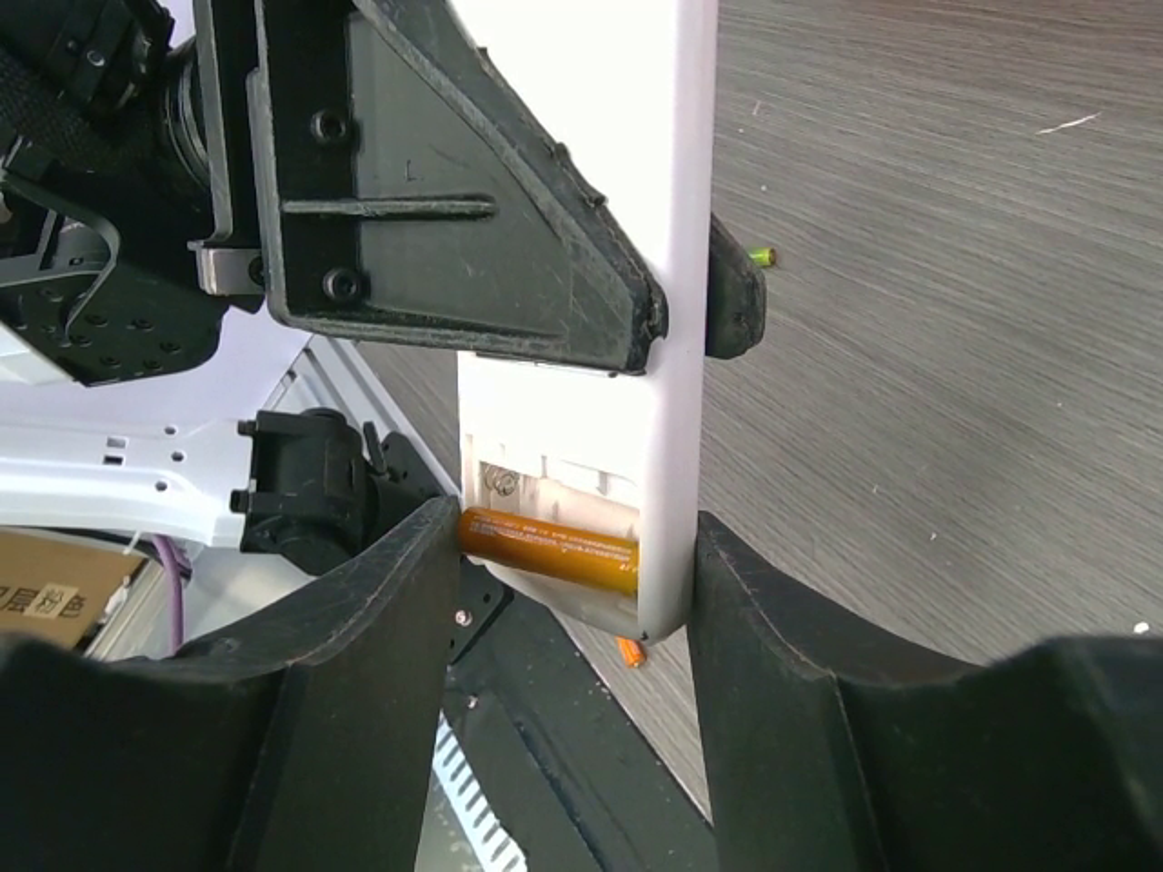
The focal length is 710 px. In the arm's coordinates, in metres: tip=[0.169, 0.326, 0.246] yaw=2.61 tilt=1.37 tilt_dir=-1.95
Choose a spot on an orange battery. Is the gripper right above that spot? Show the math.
Orange battery: pixel (600, 562)
Spot straight below the gripper: (571, 521)
Error right in the picture ≈ 0.018 m
Error up in the picture ≈ -0.014 m
Picture right, in the arm's axes = (cos(yaw), sin(yaw)) = (cos(2.61), sin(2.61)) = (-0.862, 0.507)
Picture up, in the arm's axes = (-sin(yaw), cos(yaw)) = (-0.507, -0.862)
Move = error right × picture right + error up × picture up = 0.018 × (-0.862, 0.507) + (-0.014) × (-0.507, -0.862) = (-0.008, 0.021) m
Goal = tip + move = (0.169, 0.326) + (-0.008, 0.021) = (0.161, 0.347) m
Length of the move = √((-0.008)² + 0.021²) = 0.022 m
Lined up (within 0.02 m)? 0.022 ≥ 0.02, so no
